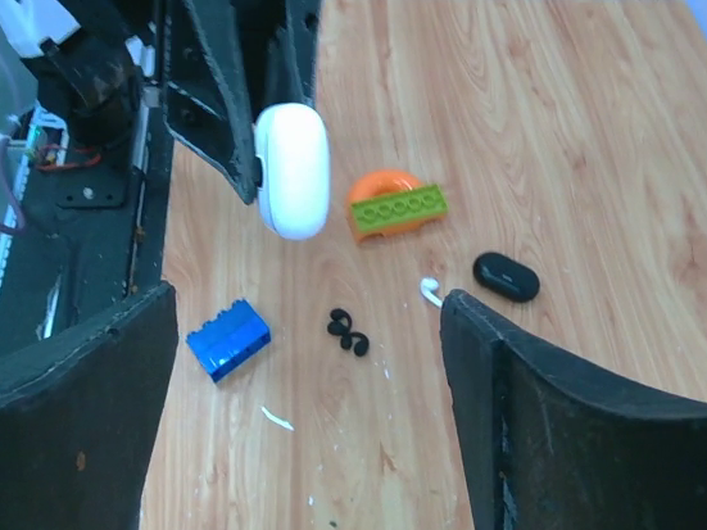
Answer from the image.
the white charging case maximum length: 0.05m
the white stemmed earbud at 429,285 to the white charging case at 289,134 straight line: 0.37m
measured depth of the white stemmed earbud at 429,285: 0.55m
